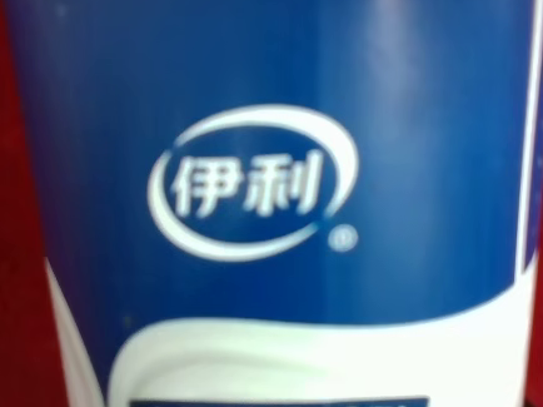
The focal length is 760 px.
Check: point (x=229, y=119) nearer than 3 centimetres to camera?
No.
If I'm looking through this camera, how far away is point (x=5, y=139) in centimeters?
18.9 centimetres.
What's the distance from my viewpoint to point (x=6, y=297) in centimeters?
19.3 centimetres.
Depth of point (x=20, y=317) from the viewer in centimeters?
19.4 centimetres.
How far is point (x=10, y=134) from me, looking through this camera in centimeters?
18.9 centimetres.
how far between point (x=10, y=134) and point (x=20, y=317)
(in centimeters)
4.6 centimetres.
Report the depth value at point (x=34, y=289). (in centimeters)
19.4 centimetres.
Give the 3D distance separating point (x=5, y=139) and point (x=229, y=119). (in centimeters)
14.5 centimetres.
